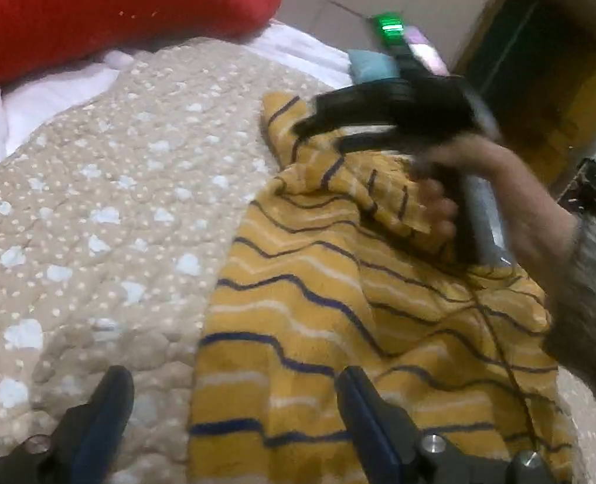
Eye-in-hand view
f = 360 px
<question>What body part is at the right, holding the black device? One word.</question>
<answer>Hand</answer>
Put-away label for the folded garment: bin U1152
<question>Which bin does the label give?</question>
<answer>The label gives bin U1152.</answer>
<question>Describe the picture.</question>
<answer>A hand holds a black gripper-like device over a yellow striped garment lying on a beige quilted cover with a pale pattern.</answer>
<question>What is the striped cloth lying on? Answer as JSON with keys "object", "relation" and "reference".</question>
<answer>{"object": "striped cloth", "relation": "on", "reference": "beige quilted cover"}</answer>
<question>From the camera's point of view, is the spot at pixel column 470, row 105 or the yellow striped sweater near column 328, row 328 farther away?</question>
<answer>the spot at pixel column 470, row 105</answer>
